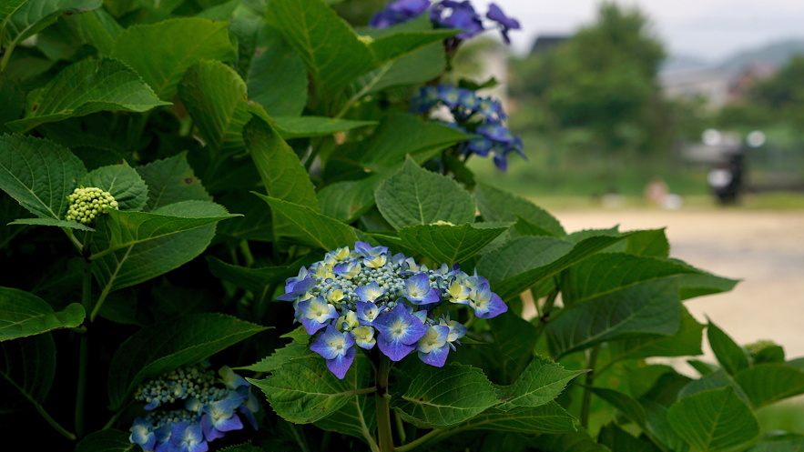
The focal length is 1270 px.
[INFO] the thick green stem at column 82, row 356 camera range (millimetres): 831
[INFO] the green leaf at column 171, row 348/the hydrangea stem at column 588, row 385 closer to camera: green leaf
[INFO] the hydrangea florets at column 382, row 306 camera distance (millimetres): 731
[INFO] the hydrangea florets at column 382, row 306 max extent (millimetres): 132
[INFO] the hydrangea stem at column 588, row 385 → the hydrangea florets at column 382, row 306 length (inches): 11.0
